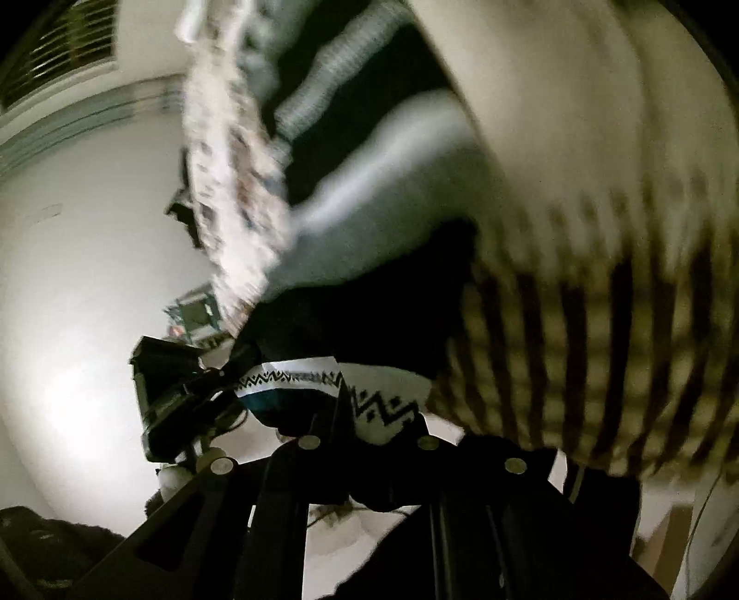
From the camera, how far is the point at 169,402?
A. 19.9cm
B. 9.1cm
A.
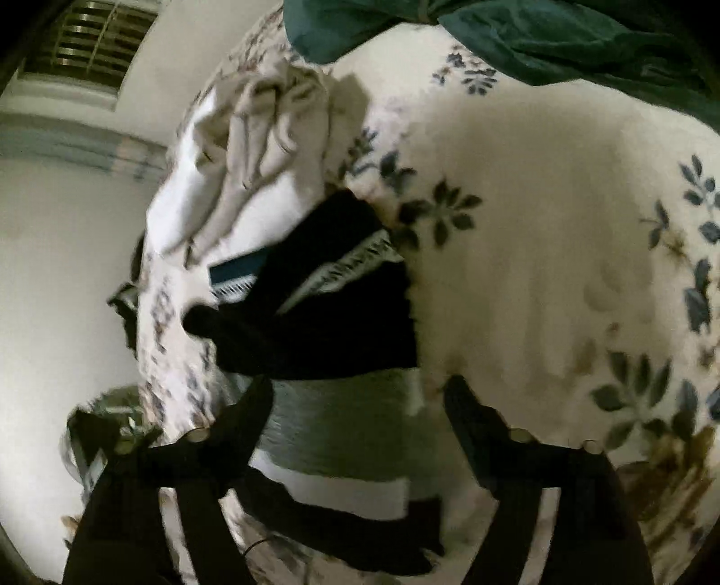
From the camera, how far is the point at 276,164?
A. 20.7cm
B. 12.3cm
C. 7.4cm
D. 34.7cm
A.
